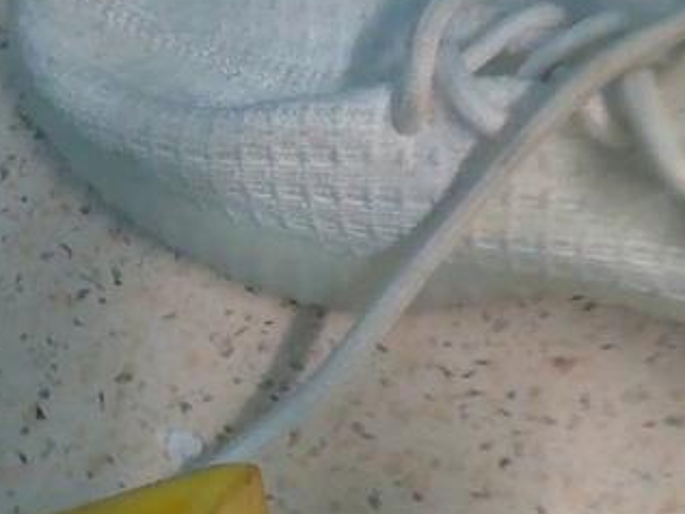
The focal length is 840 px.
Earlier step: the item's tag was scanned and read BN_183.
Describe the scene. A pale shoe with a grid-like texture rests on a light, speckled surface. A long lace hangs down across its side towards the bottom left. A yellow object pokes into view at the bottom edge, near the end of the lace.
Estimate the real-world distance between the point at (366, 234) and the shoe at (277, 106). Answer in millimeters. 27 millimeters.
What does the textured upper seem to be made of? It seems to be made of a knitted or woven fabric.
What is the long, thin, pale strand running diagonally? It is a shoelace.
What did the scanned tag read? The scanned tag read BN_183.
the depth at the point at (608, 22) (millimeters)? 128 millimeters.
